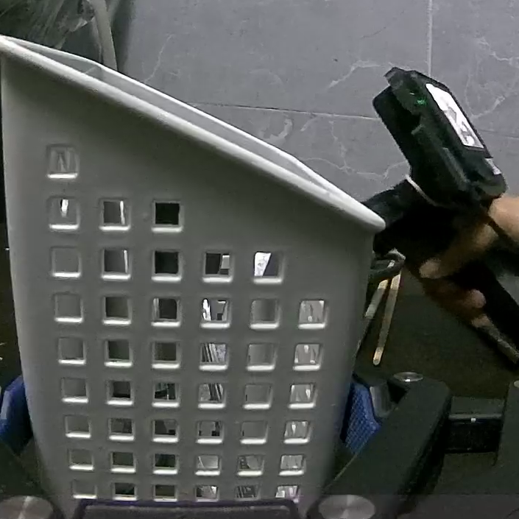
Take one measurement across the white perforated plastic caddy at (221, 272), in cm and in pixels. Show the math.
Actual size ~ 6.8 cm
Edges: (10, 271), (366, 274)
Size in the image = sqrt((366 - 10)**2 + (274 - 271)**2) = 356 px
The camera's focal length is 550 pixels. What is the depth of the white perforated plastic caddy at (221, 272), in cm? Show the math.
Distance = focal length * actual size / size in the image = 550 * 6.8 / 356 = 10.5 cm
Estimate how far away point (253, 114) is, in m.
0.669
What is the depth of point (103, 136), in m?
0.095
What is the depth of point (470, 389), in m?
0.285
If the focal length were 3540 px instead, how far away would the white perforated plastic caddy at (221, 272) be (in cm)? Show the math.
Distance = focal length * actual size / size in the image = 3540 * 6.8 / 356 = 67.6 cm
